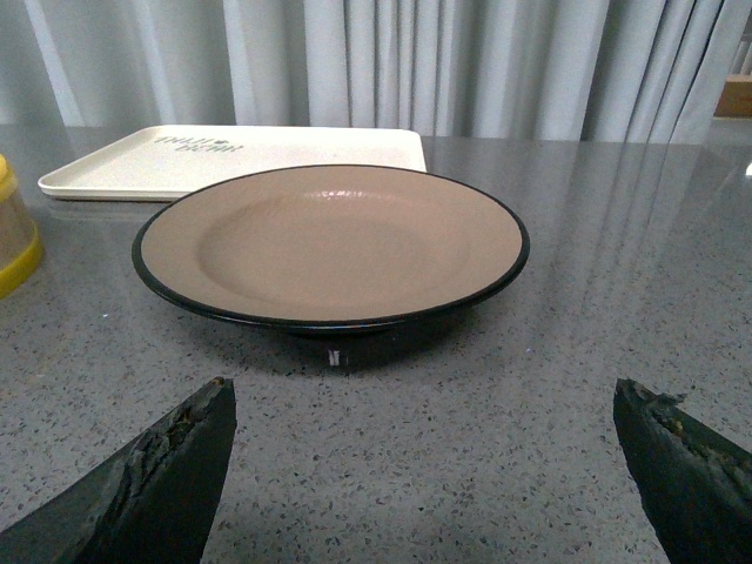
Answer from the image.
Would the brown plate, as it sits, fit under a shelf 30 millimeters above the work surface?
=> no
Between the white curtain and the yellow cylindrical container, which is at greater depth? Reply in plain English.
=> My answer is the white curtain.
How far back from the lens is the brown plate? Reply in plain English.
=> 318 millimeters or so.
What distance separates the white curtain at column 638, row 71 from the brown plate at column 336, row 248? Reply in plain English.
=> I'd say 531 millimeters.
